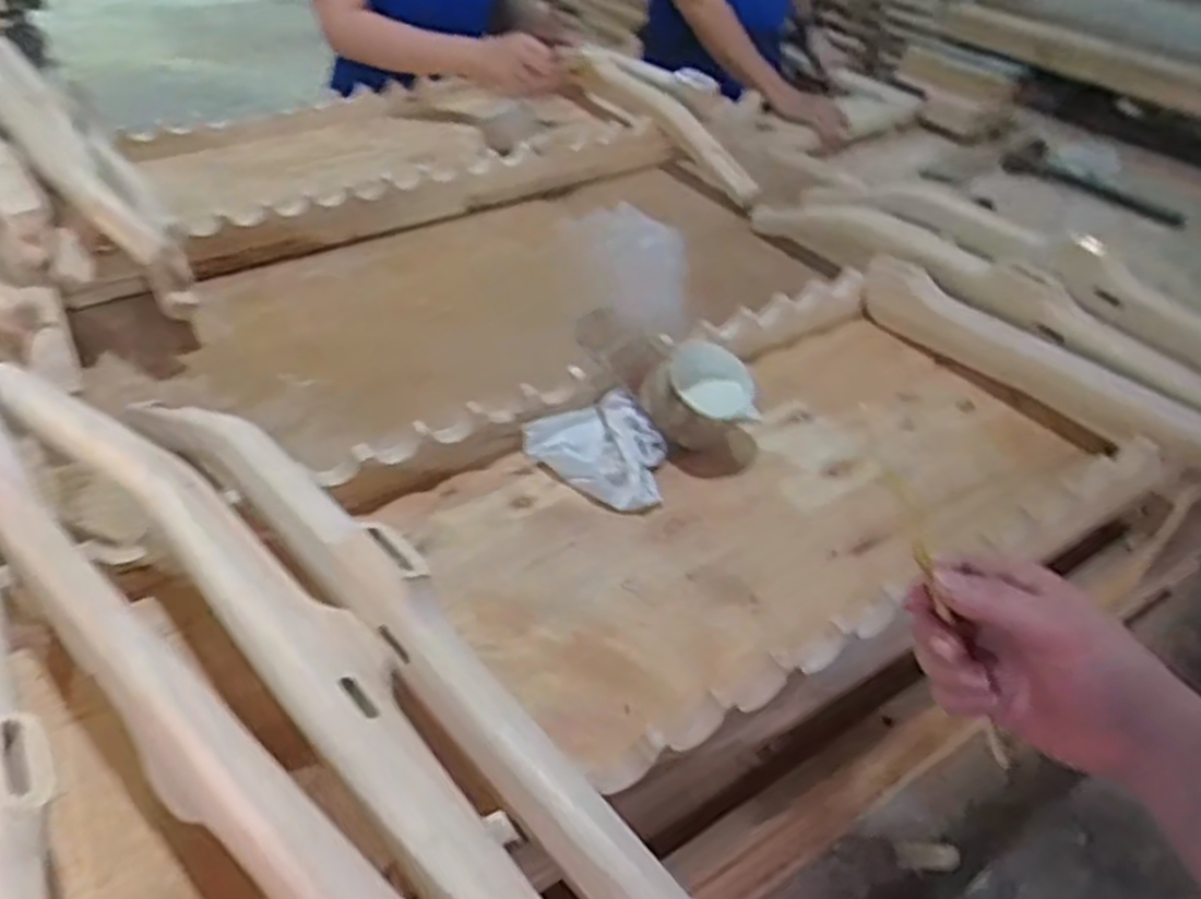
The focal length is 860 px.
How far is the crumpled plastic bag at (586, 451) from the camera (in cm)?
73.3
